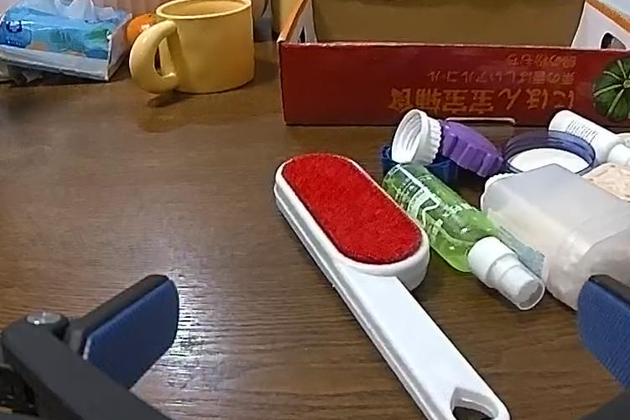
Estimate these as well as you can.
Operator: If each object's y is its pixel distance from the top edge of the image, which is farther from zero, the yellow mug near <198, 38> or the white cap near <492, 261>?
Robot: the white cap
Operator: Consider two statements: the yellow mug near <198, 38> is to the right of the white cap near <492, 261>, and the yellow mug near <198, 38> is to the left of the white cap near <492, 261>. Which statement fails, the second claim or the first claim?
Robot: the first claim
Operator: Would cropping away the left half of this picture keep the white cap near <492, 261> in view?
Robot: yes
Operator: Trimming the image from the bottom edge upward, which of the yellow mug near <198, 38> or the green bottle near <459, 231> stays visible longer?
Robot: the yellow mug
Operator: A robot must reject the incorrect claim about distance to the camera. Which does it reject: the white cap near <492, 261> is nearer or the yellow mug near <198, 38> is nearer?
Robot: the yellow mug is nearer
Operator: If the green bottle near <459, 231> stays put and the yellow mug near <198, 38> is nudged sideways toward it, is the yellow mug near <198, 38> nudged left or right?
Robot: right
